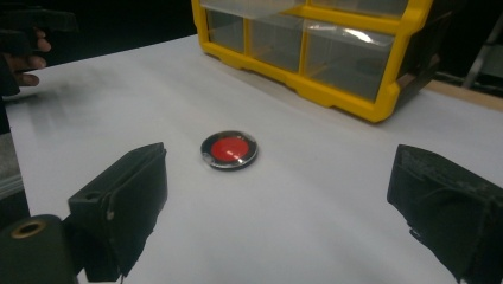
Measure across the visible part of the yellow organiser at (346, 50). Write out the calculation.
Actual span ≈ 34.4 cm
Edges: (222, 60), (438, 60)
Apparent span = 438 - 222 = 216 px
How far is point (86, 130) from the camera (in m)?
0.33
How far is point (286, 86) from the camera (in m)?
0.41
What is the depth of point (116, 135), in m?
0.32
